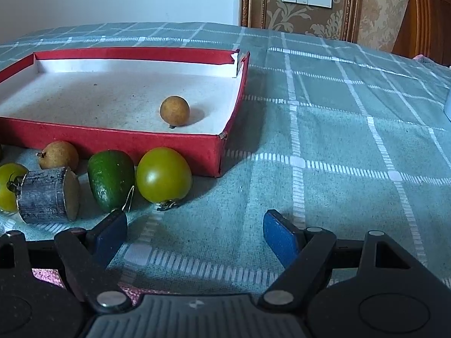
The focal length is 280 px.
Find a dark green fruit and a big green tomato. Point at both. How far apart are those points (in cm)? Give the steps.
Dark green fruit: pixel (110, 175), depth ~ 16.3 cm
Big green tomato: pixel (163, 175), depth ~ 16.2 cm
Difference across the image ~ 3.2 cm
Depth difference = 16.3 - 16.2 = 0.1 cm
Straight-line distance = sqrt(difference across the image**2 + depth difference**2) = sqrt(3.2**2 + 0.1**2) = 3.2 cm
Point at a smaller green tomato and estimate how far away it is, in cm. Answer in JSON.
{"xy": [5, 187], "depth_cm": 15.0}
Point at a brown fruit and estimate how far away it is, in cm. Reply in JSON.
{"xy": [60, 154], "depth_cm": 18.4}
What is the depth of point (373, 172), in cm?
19.9
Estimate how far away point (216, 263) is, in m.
0.141
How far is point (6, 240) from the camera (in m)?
0.076
